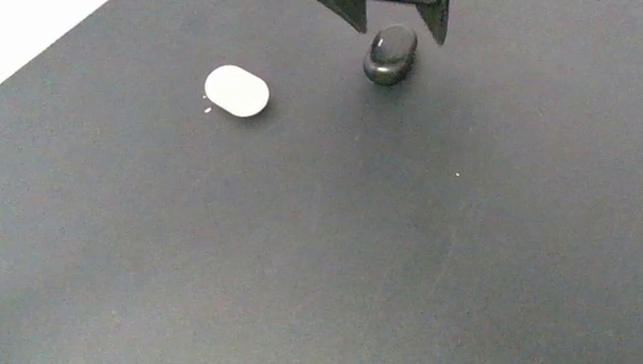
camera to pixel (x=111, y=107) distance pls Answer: Seen from the camera, pixel (x=111, y=107) lies at a depth of 54.6cm.
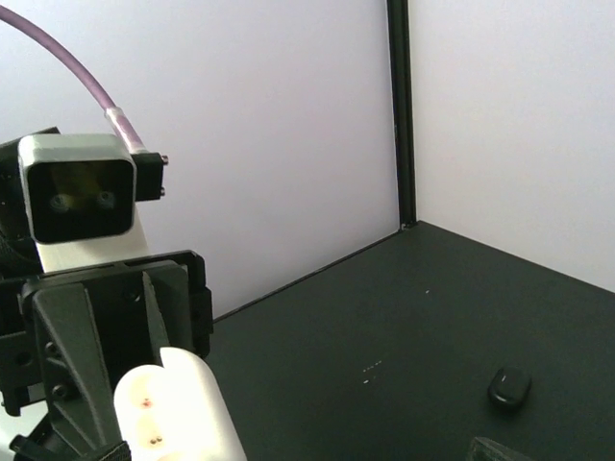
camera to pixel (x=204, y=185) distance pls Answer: Seen from the camera, pixel (x=204, y=185) lies at a depth of 71.7cm.
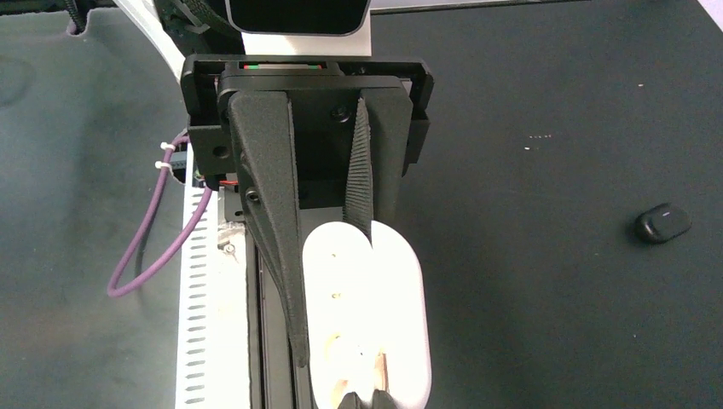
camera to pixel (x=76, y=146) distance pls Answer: Seen from the camera, pixel (x=76, y=146) lies at a depth of 46.3cm.
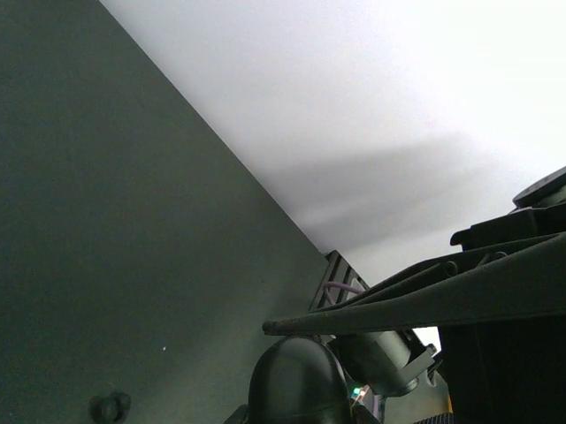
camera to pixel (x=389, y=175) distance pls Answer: Seen from the camera, pixel (x=389, y=175) lies at a depth of 65.1cm.
